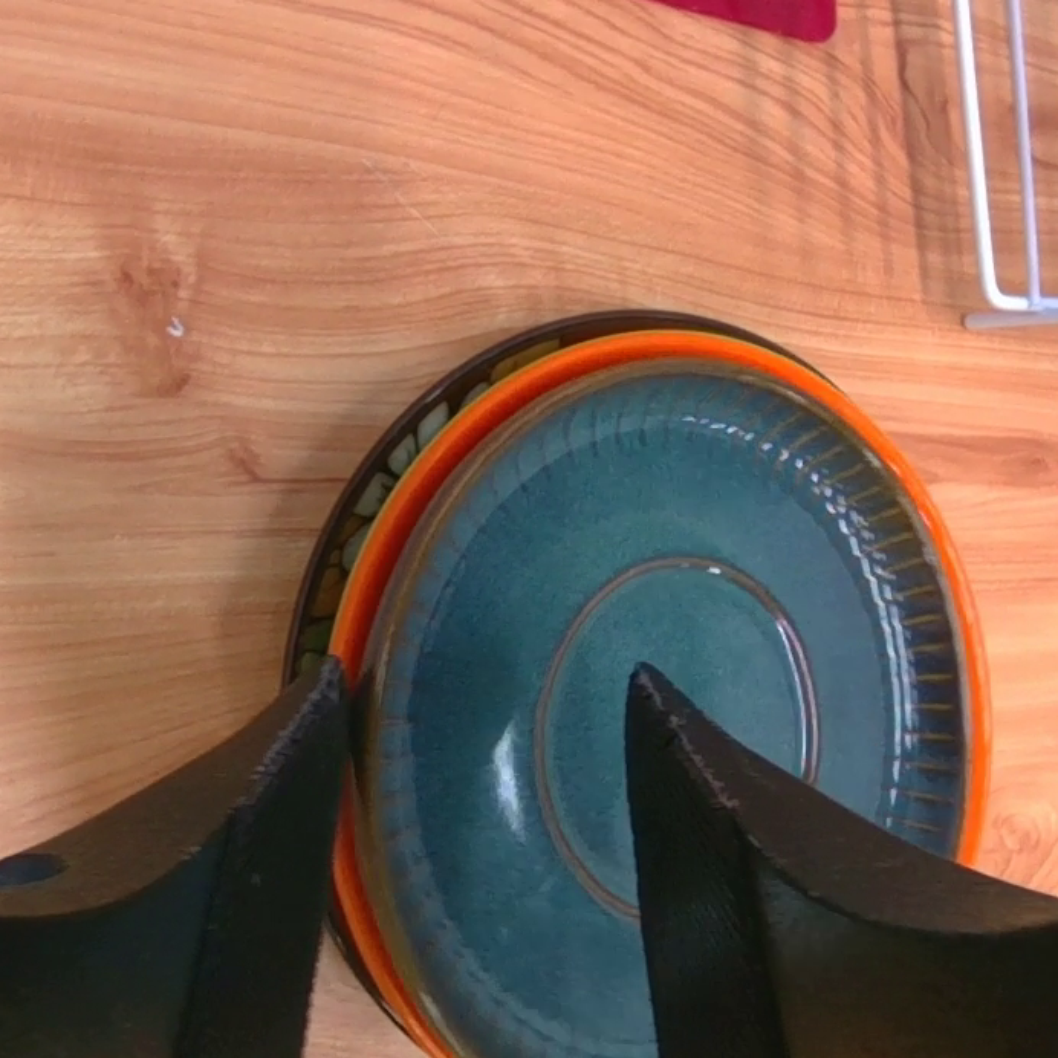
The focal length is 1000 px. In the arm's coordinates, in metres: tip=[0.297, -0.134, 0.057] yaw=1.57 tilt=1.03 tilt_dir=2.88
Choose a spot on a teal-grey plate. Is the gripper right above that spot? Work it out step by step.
Teal-grey plate: pixel (694, 619)
Where the gripper would land: (442, 682)
Offset right in the image ≈ 0.053 m
Offset up in the image ≈ 0.012 m
Image right, in the arm's axes = (cos(yaw), sin(yaw)) = (cos(1.57), sin(1.57)) = (0.001, 1.000)
Image up, in the arm's axes = (-sin(yaw), cos(yaw)) = (-1.000, 0.001)
Move = offset right × image right + offset up × image up = 0.053 × (0.001, 1.000) + 0.012 × (-1.000, 0.001) = (-0.012, 0.053) m
New position = tip + move = (0.297, -0.134) + (-0.012, 0.053) = (0.285, -0.081) m
Distance to move = √((-0.012)² + 0.053²) = 0.054 m
Lined up (within 0.02 m)? 0.054 ≥ 0.02, so no
